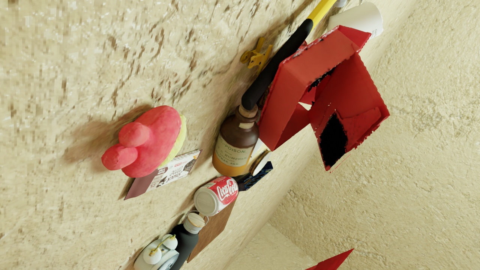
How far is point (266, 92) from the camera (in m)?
0.610
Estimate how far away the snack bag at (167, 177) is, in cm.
51.7
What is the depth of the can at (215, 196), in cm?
75.0
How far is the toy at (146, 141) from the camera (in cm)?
37.8
